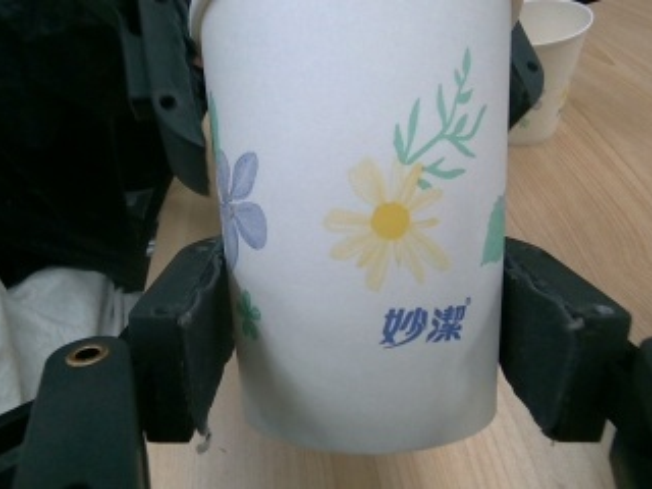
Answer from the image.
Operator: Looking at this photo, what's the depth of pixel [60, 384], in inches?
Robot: 2.3
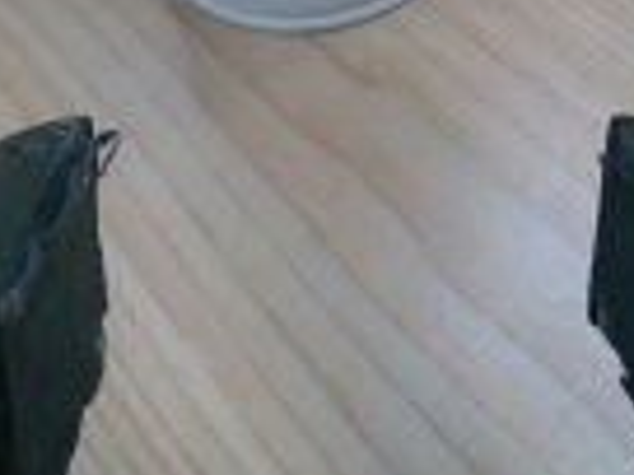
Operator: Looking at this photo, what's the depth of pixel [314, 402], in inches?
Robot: 6.8
